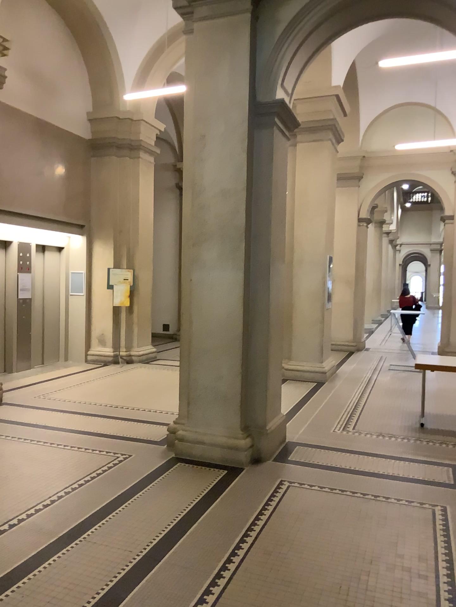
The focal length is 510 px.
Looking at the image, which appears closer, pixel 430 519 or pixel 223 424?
pixel 430 519

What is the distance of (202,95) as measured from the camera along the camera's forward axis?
4570mm

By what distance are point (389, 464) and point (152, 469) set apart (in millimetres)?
2053

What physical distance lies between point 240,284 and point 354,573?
7.91 feet

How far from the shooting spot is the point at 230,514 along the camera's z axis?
11.3 feet

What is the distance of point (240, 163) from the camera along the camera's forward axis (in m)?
4.43

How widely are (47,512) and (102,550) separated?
0.66m

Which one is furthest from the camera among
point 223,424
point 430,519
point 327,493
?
point 223,424

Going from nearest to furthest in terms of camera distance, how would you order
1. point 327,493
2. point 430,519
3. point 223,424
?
point 430,519 < point 327,493 < point 223,424

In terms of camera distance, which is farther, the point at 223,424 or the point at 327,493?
the point at 223,424

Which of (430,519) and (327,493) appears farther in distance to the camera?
(327,493)

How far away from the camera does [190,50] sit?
4598 millimetres

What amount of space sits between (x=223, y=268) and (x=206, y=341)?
690mm

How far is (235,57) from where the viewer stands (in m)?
4.43

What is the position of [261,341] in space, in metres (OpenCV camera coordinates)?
(0.31, 0.40, 4.58)

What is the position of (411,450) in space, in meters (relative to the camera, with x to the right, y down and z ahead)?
(1.72, 1.44, 4.73)

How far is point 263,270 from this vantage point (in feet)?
14.9

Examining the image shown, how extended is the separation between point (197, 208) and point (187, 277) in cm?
64

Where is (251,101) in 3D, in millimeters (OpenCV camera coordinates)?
(218, -1727, 4469)

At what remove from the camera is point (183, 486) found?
12.8ft

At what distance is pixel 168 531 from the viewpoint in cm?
320

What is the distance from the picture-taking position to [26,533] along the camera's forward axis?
3123mm

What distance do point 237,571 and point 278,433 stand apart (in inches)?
80.0
